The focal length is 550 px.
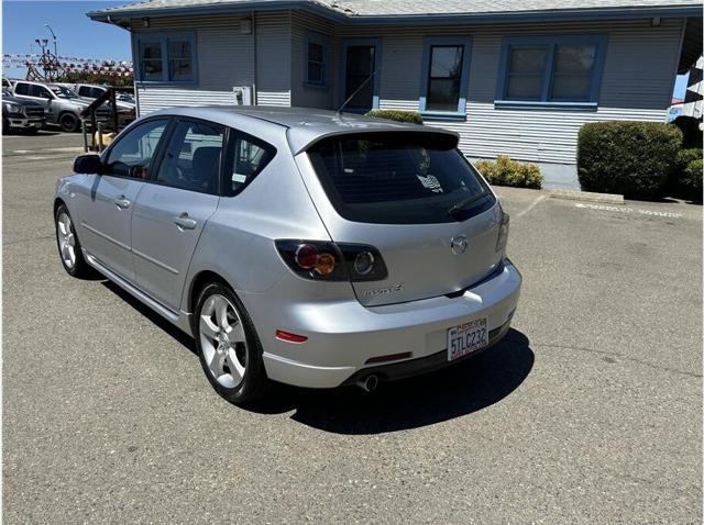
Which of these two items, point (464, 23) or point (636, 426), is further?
point (464, 23)

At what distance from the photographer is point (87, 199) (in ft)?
14.5

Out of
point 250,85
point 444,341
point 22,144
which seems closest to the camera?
point 444,341

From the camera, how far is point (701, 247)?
727 cm

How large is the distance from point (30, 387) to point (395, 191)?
2.40 meters

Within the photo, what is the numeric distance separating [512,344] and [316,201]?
2.14 m

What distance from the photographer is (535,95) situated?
12.4m

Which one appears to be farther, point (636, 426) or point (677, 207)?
point (677, 207)

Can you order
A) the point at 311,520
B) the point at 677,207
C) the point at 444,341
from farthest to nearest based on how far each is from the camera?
the point at 677,207, the point at 444,341, the point at 311,520

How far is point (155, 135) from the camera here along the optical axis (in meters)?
3.88

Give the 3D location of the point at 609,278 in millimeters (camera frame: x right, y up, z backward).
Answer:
(2706, -167, -5719)

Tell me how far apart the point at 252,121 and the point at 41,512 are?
2155 millimetres

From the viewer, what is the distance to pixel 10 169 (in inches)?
473

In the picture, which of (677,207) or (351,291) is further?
(677,207)

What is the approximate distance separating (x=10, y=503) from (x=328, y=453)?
1.38 m

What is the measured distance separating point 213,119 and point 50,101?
2385 centimetres

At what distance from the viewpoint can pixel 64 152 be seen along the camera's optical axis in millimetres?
16078

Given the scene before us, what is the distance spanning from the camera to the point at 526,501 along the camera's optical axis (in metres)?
2.40

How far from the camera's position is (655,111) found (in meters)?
11.2

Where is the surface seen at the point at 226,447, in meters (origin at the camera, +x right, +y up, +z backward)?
(-0.62, -0.92, -2.70)

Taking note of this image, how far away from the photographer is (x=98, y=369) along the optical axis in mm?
3422

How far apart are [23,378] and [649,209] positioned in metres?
10.2

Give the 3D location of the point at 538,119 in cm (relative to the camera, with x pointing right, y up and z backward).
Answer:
(418, 322, -1223)
